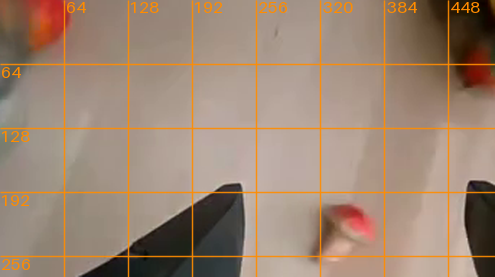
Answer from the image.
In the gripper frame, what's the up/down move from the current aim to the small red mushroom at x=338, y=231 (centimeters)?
Down: 8.5 centimeters.

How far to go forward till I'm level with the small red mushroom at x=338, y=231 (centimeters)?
12.1 centimeters.

